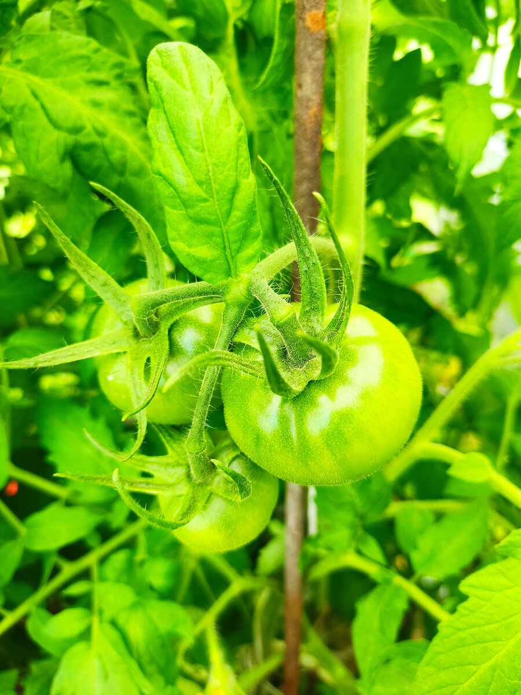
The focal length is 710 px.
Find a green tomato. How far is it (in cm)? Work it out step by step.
Position in the image: (331, 409)
Opposite edges: (241, 450), (419, 369)
Span in pixels = sqrt((419 - 241)^2 + (450 - 369)^2) = 196 px
Actual span: about 5.2 cm
Distance from the camera = focal length * actual span / span in pixels = 710 * 5.2 / 196 = 18.8 cm
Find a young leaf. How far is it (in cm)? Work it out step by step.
Position in the image: (202, 164)
Opposite edges: (175, 43), (225, 278)
Span in pixels = sqrt((225 - 175)^2 + (278 - 43)^2) = 240 px
Actual span: about 6.0 cm
Distance from the camera = focal length * actual span / span in pixels = 710 * 6.0 / 240 = 17.8 cm
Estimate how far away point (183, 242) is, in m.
0.187
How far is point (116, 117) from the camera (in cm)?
24.9
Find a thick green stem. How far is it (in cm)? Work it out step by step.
Position in the image: (207, 392)
Opposite edges: (194, 480), (233, 300)
Span in pixels = sqrt((233 - 194)^2 + (480 - 300)^2) = 184 px
Actual span: about 5.1 cm
Distance from the camera = focal length * actual span / span in pixels = 710 * 5.1 / 184 = 19.7 cm
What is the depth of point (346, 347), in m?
0.189
